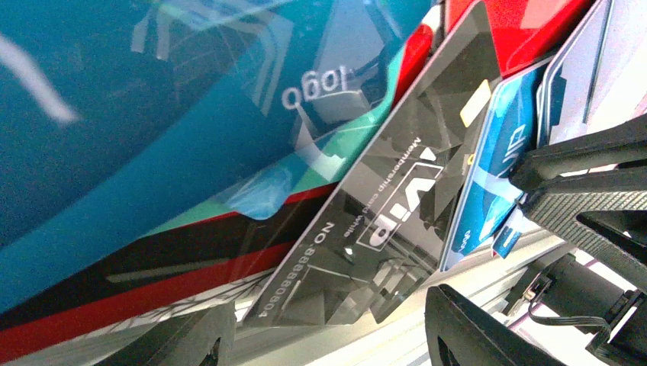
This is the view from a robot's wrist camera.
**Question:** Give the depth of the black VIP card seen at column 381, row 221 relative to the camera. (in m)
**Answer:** 0.088

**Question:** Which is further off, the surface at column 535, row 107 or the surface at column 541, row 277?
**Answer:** surface at column 541, row 277

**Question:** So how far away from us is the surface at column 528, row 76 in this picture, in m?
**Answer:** 0.096

